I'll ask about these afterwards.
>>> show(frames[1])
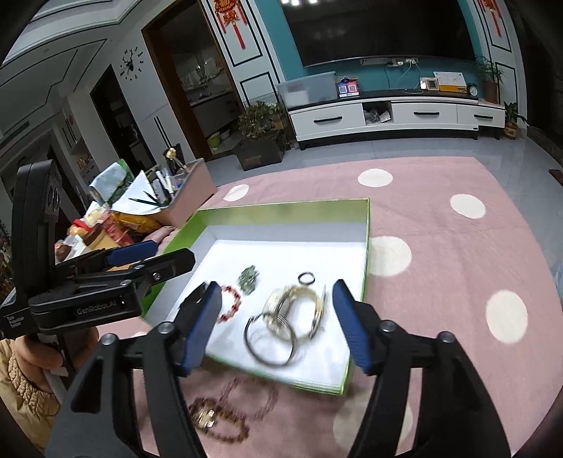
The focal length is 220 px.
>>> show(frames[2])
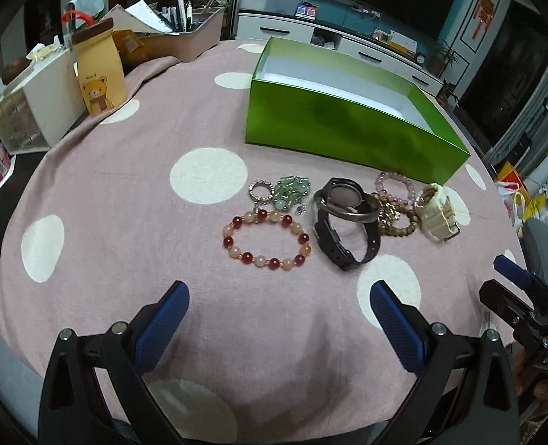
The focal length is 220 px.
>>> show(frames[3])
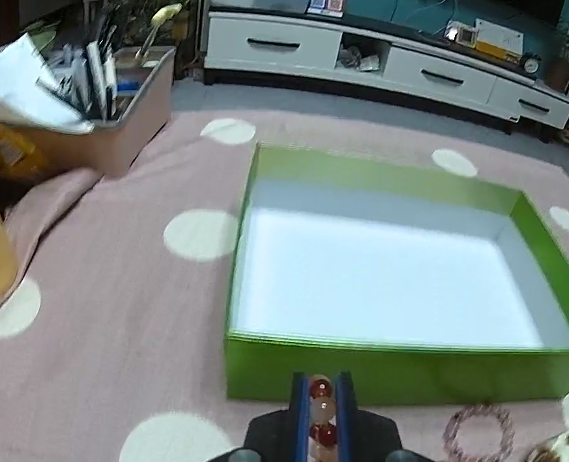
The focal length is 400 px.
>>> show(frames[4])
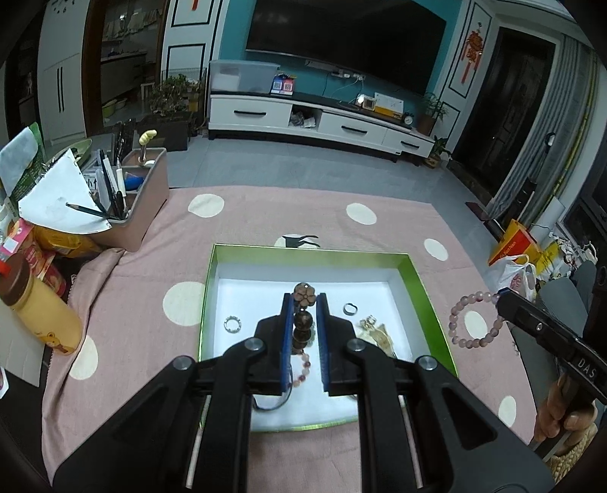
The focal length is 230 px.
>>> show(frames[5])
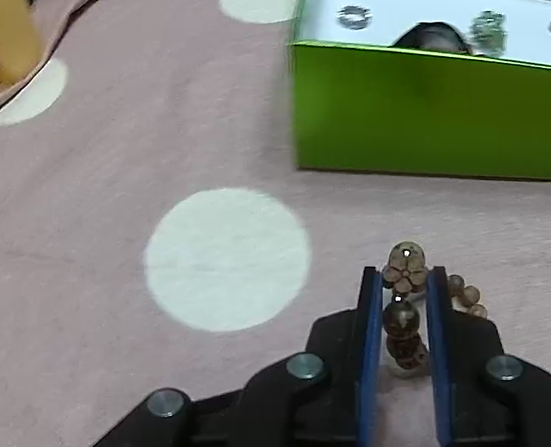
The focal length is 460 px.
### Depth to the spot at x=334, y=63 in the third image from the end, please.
approx. 176.7 centimeters

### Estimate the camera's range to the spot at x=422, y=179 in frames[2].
approx. 24.1 centimeters

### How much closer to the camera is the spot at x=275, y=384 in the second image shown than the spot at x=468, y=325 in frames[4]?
22.1 centimeters

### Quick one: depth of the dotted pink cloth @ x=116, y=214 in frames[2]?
approx. 15.6 centimeters

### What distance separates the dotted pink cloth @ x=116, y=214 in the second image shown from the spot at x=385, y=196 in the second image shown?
approx. 26.1 centimeters

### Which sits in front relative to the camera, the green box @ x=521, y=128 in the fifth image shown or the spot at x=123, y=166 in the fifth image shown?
the green box @ x=521, y=128 in the fifth image shown

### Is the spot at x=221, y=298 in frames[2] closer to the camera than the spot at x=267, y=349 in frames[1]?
yes

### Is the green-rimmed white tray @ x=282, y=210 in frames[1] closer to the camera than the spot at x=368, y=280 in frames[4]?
yes

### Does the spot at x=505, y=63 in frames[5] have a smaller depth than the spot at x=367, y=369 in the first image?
no

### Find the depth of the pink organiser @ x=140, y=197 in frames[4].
approx. 29.2 centimeters

